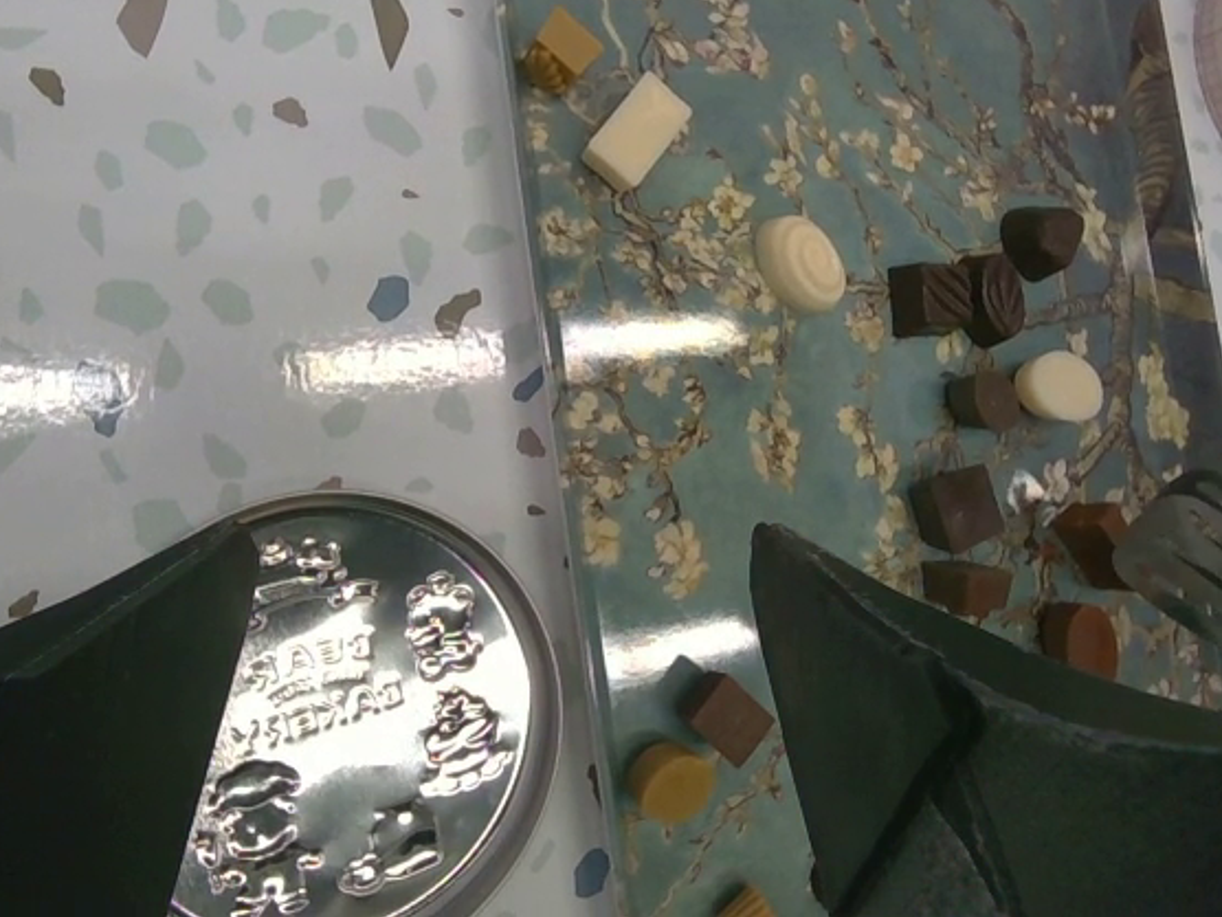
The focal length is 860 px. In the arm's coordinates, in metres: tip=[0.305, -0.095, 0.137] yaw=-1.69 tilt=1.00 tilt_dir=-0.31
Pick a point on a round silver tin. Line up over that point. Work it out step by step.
Round silver tin: pixel (379, 781)
Spot straight below the gripper: (398, 526)
Offset right in the image: about -0.002 m
Offset up in the image: about -0.076 m
Image right, in the arm's axes = (cos(yaw), sin(yaw)) = (cos(-1.69), sin(-1.69)) = (-0.119, -0.993)
Image up, in the arm's axes = (-sin(yaw), cos(yaw)) = (0.993, -0.119)
Move = offset right * image right + offset up * image up = -0.002 * (-0.119, -0.993) + (-0.076) * (0.993, -0.119) = (-0.075, 0.011) m
New position = tip + move = (0.305, -0.095) + (-0.075, 0.011) = (0.230, -0.084) m
Length of the move = sqrt((-0.075)^2 + 0.011^2) = 0.076 m
Lined up already (within 0.02 m)? 0.076 >= 0.02, so no
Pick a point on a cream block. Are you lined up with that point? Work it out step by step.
Cream block: pixel (642, 128)
Spot straight below the gripper: (398, 526)
Offset right in the image: about 0.074 m
Offset up in the image: about 0.130 m
Image right, in the arm's axes = (cos(yaw), sin(yaw)) = (cos(-1.69), sin(-1.69)) = (-0.119, -0.993)
Image up, in the arm's axes = (-sin(yaw), cos(yaw)) = (0.993, -0.119)
Move = offset right * image right + offset up * image up = 0.074 * (-0.119, -0.993) + 0.130 * (0.993, -0.119) = (0.120, -0.089) m
New position = tip + move = (0.305, -0.095) + (0.120, -0.089) = (0.425, -0.184) m
Length of the move = sqrt(0.120^2 + (-0.089)^2) = 0.149 m
Lined up (within 0.02 m)? 0.149 >= 0.02, so no
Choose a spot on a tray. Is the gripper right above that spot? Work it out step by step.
Tray: pixel (911, 51)
Spot straight below the gripper: (398, 526)
Offset right in the image: about 0.198 m
Offset up in the image: about 0.188 m
Image right, in the arm's axes = (cos(yaw), sin(yaw)) = (cos(-1.69), sin(-1.69)) = (-0.119, -0.993)
Image up, in the arm's axes = (-sin(yaw), cos(yaw)) = (0.993, -0.119)
Move = offset right * image right + offset up * image up = 0.198 * (-0.119, -0.993) + 0.188 * (0.993, -0.119) = (0.163, -0.219) m
New position = tip + move = (0.305, -0.095) + (0.163, -0.219) = (0.468, -0.314) m
Length of the move = sqrt(0.163^2 + (-0.219)^2) = 0.273 m
Lined up (within 0.02 m)? 0.273 >= 0.02, so no
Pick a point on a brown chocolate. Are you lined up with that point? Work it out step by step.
Brown chocolate: pixel (954, 502)
Spot straight below the gripper: (398, 526)
Offset right in the image: about 0.195 m
Offset up in the image: about 0.009 m
Image right, in the arm's axes = (cos(yaw), sin(yaw)) = (cos(-1.69), sin(-1.69)) = (-0.119, -0.993)
Image up, in the arm's axes = (-sin(yaw), cos(yaw)) = (0.993, -0.119)
Move = offset right * image right + offset up * image up = 0.195 * (-0.119, -0.993) + 0.009 * (0.993, -0.119) = (-0.014, -0.195) m
New position = tip + move = (0.305, -0.095) + (-0.014, -0.195) = (0.291, -0.290) m
Length of the move = sqrt((-0.014)^2 + (-0.195)^2) = 0.196 m
Lined up (within 0.02 m)? 0.196 >= 0.02, so no
